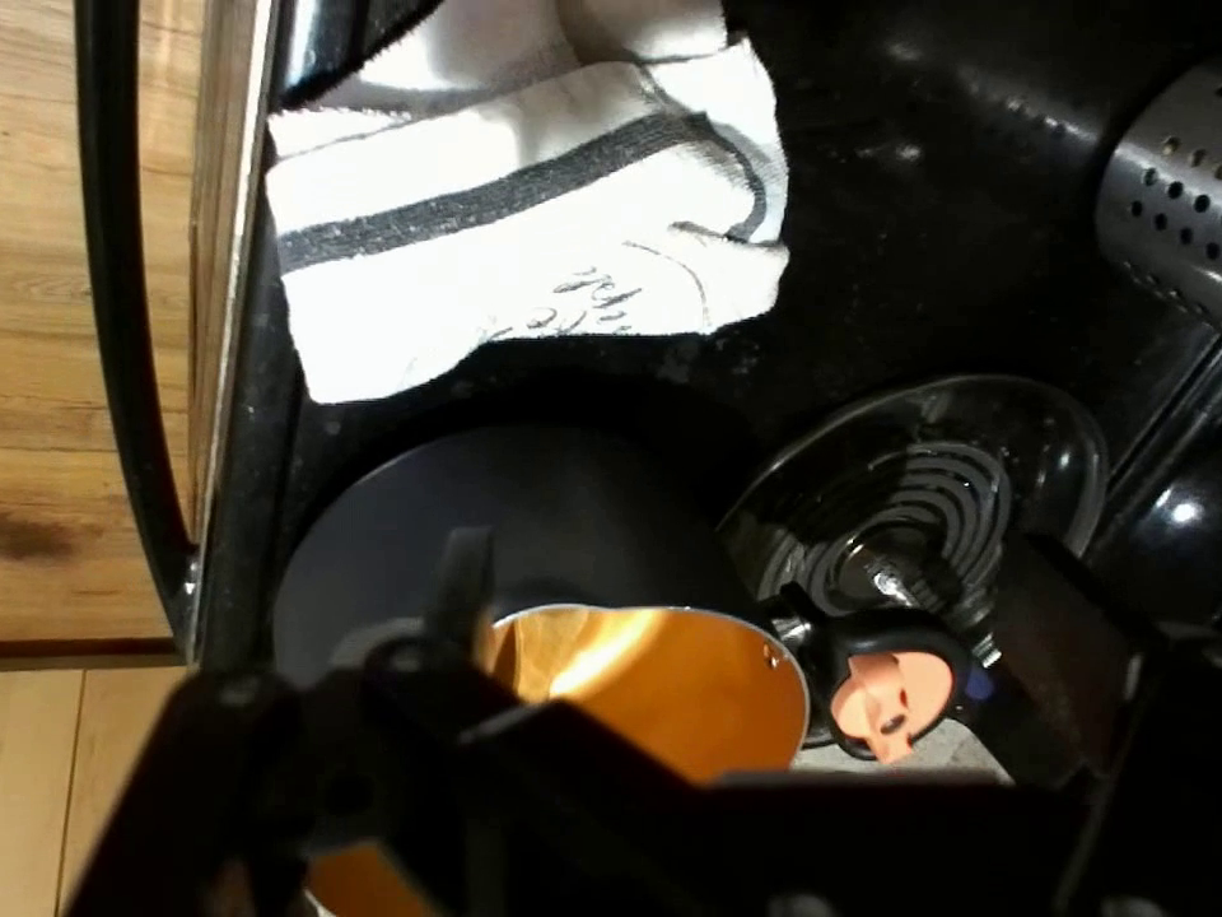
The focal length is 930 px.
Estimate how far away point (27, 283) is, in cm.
125.8
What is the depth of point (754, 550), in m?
0.547
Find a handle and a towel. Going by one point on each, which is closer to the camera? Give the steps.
Handle: at (178, 555), depth ≈ 52.1 cm
Towel: at (528, 182), depth ≈ 30.6 cm
Depths: 30.6 < 52.1
Closer: towel
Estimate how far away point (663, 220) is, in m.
0.332
